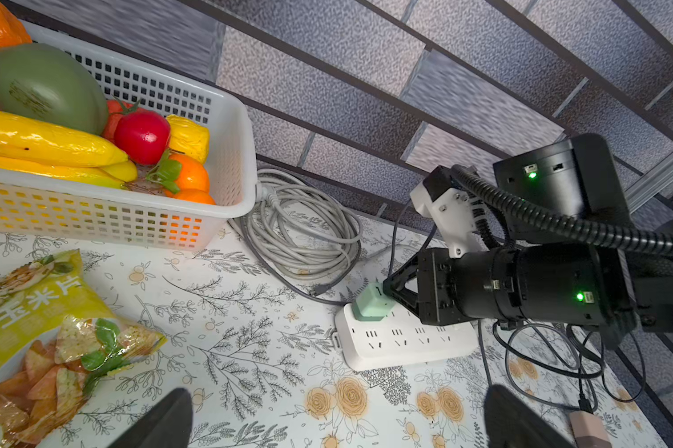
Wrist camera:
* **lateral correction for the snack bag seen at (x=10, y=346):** Left by 8.8 in.
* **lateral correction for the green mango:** Left by 11.3 in.
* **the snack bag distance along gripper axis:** 3.5 in.
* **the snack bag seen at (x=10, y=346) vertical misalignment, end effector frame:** Down by 2.9 in.
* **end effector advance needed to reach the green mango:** 10.1 in.
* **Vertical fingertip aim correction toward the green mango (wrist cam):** Up.
